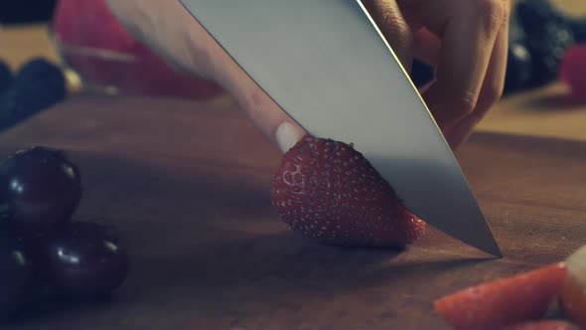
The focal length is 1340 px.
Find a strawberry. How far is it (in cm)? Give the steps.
Pixel: (340, 197)
Opposite edges: (278, 167), (417, 239)
Span in the image = sqrt((417 - 278)**2 + (239 - 167)**2) = 157 px
Physical span ~ 4.0 cm
Depth = focal length * physical span / span in the image = 1340 * 4.0 / 157 = 34.1 cm
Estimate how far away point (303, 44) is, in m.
0.347
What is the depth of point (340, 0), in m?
0.337
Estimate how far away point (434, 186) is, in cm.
34.6
